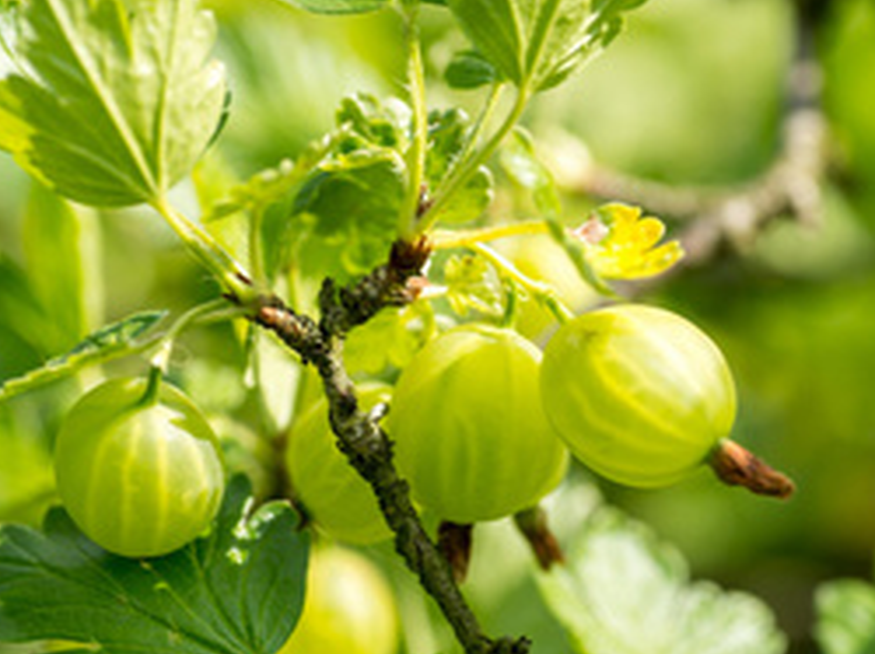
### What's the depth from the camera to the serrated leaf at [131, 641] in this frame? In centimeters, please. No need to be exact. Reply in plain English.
Relative to the camera, the serrated leaf at [131, 641] sits at a depth of 20 centimeters.

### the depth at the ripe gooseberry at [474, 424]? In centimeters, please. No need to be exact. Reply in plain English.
Seen from the camera, the ripe gooseberry at [474, 424] lies at a depth of 19 centimeters.

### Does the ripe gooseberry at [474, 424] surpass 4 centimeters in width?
no

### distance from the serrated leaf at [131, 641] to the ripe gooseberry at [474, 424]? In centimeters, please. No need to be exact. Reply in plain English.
In the real scene, the serrated leaf at [131, 641] and the ripe gooseberry at [474, 424] are separated by 4 centimeters, point to point.

